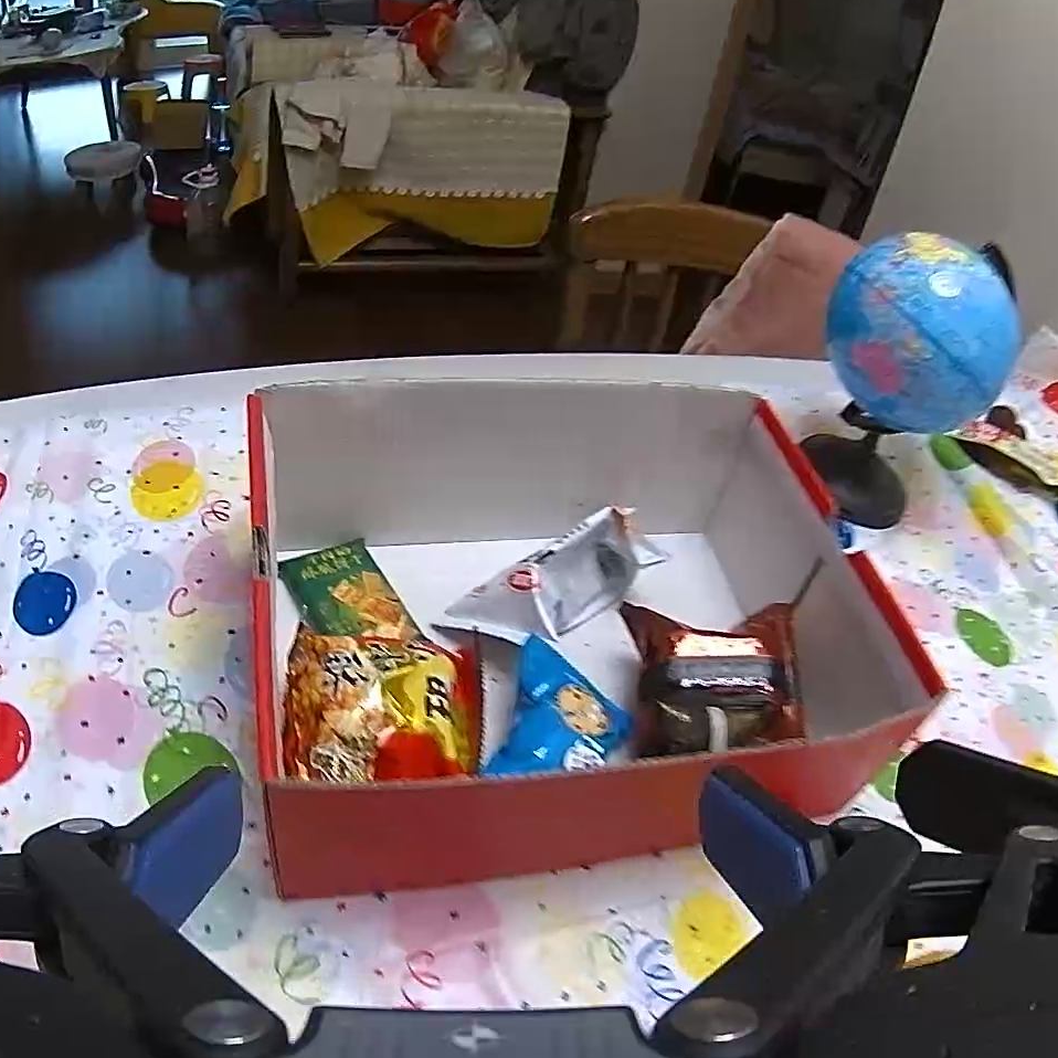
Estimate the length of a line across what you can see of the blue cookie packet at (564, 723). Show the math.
Physical size ≈ 4.9 cm
Endpoints: (515, 707), (621, 743)
Apparent size = sqrt((621 - 515)^2 + (743 - 707)^2) = 112 px
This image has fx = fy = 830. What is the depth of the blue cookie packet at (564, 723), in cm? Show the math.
Depth = focal length * physical size / apparent size = 830 * 4.9 / 112 = 36.3 cm
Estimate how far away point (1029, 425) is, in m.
0.68
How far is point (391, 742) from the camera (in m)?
0.32
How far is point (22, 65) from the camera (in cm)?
231.4
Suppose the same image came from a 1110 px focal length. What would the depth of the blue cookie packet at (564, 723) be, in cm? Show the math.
Depth = focal length * physical size / apparent size = 1110 * 4.9 / 112 = 48.6 cm
